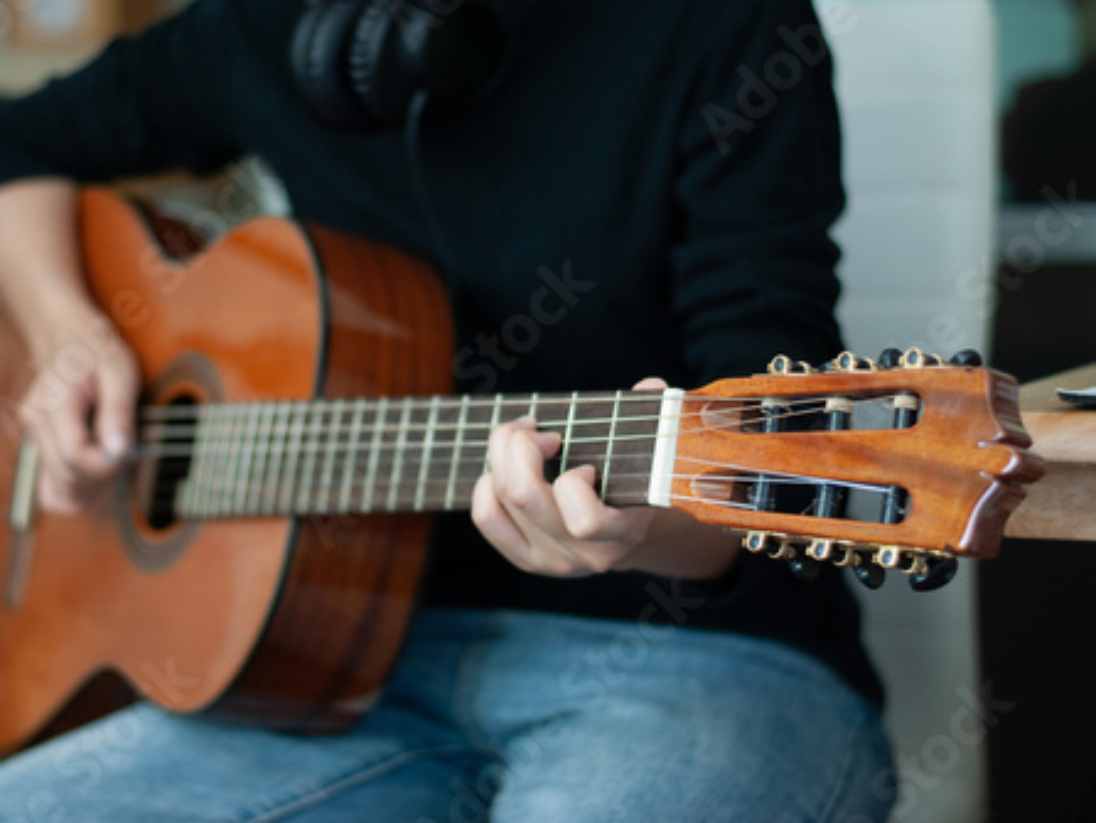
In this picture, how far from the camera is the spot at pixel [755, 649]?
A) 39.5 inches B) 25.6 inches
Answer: A
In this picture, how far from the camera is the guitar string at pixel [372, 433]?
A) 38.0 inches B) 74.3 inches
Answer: A
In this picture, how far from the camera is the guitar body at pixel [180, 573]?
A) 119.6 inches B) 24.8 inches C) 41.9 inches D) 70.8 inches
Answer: C
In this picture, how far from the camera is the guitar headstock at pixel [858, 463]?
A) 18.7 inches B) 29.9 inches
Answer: B
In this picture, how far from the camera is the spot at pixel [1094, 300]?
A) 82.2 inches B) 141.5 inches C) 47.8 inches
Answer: C
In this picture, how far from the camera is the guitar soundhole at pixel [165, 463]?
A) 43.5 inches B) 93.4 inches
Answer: A
